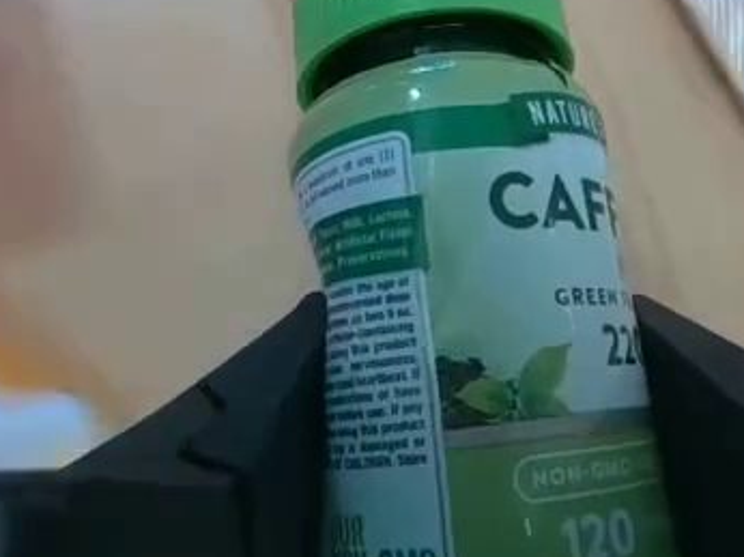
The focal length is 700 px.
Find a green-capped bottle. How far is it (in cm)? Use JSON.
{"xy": [465, 282], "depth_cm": 8.2}
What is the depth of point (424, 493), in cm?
7.7
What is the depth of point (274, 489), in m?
0.067
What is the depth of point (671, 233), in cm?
14.9
